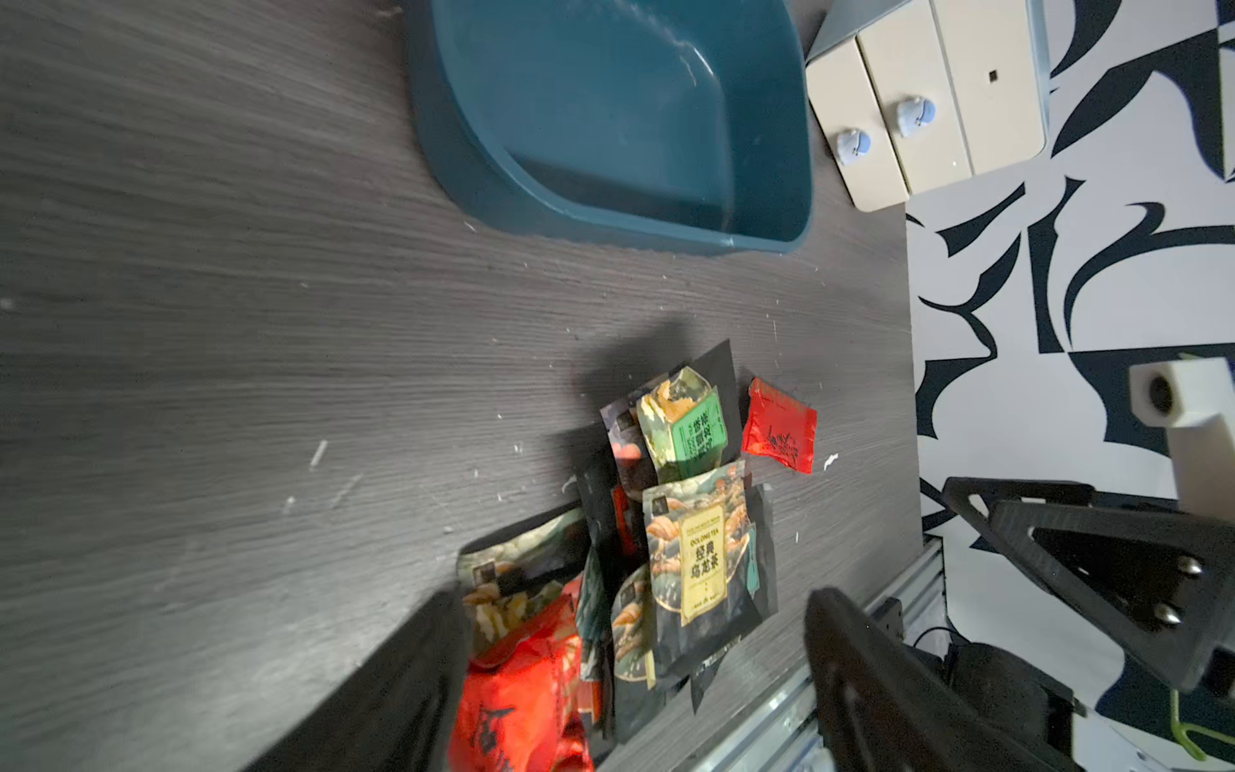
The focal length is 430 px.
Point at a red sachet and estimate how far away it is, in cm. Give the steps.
Position in the image: (778, 435)
Opposite edges: (770, 457), (792, 397)
Size in pixels = sqrt((792 - 770)**2 + (457 - 397)**2) = 64 px
True size ~ 5.4 cm
Depth = focal length * true size / size in pixels = 430 * 5.4 / 64 = 36.3 cm
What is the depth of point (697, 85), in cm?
30.9
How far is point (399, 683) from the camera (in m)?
0.069
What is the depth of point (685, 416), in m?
0.232
